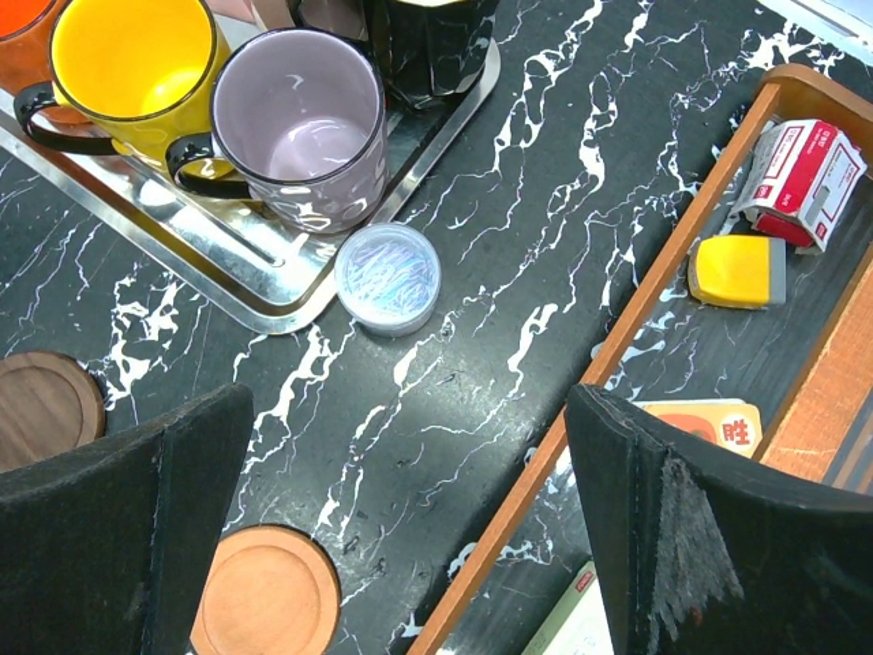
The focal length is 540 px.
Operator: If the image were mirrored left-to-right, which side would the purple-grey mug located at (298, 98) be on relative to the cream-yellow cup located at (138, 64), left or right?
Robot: Left
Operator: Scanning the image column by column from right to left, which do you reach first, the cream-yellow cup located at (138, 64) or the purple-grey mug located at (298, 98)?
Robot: The purple-grey mug
